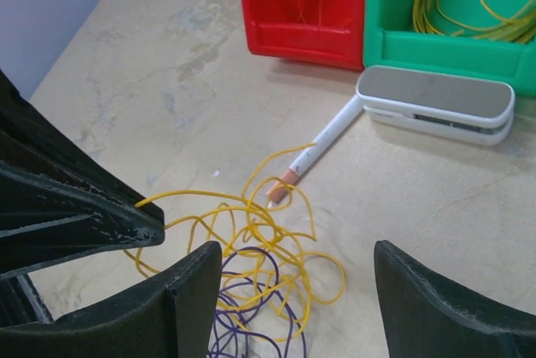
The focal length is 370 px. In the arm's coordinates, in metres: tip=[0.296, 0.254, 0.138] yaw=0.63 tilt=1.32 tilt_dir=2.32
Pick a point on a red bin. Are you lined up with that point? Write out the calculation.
Red bin: pixel (302, 30)
Going straight down, the gripper lands at: (375, 295)
Error right in the picture ~ -0.030 m
Error up in the picture ~ 0.209 m
Picture right, in the arm's axes = (cos(yaw), sin(yaw)) = (cos(0.63), sin(0.63)) = (0.808, 0.589)
Picture up, in the arm's axes = (-sin(yaw), cos(yaw)) = (-0.589, 0.808)
Move = error right * picture right + error up * picture up = -0.030 * (0.808, 0.589) + 0.209 * (-0.589, 0.808) = (-0.147, 0.151) m
New position = tip + move = (0.296, 0.254) + (-0.147, 0.151) = (0.149, 0.405) m
Length of the move = sqrt((-0.147)**2 + 0.151**2) = 0.211 m
Lined up (within 0.02 m)? 0.211 >= 0.02, so no
